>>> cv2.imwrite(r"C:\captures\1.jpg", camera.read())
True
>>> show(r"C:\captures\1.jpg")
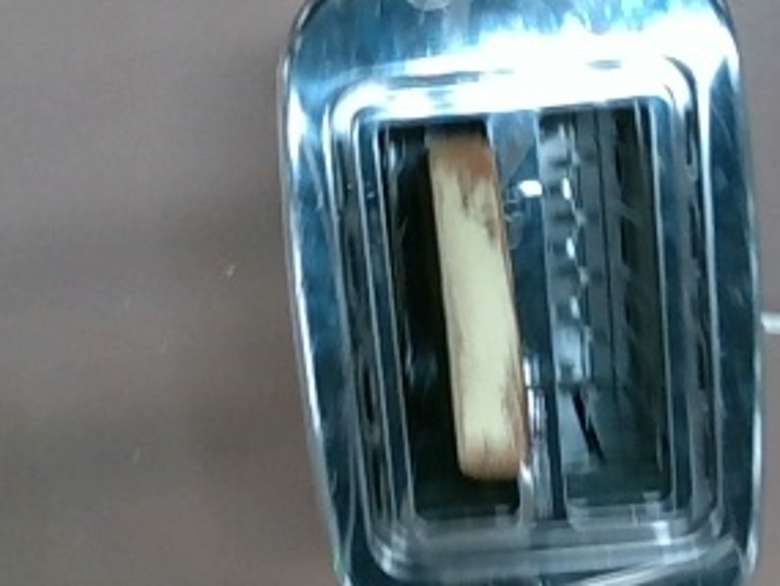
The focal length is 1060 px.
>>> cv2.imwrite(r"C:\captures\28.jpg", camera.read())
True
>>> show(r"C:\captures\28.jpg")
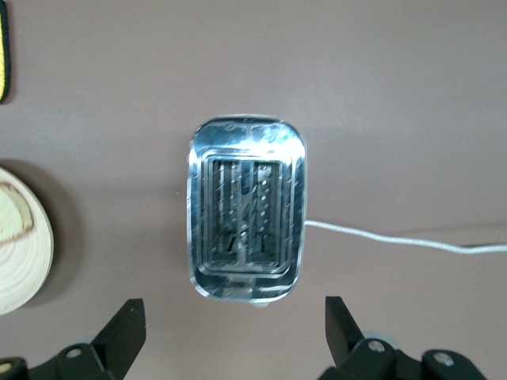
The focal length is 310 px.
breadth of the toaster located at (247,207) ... 15.6 centimeters
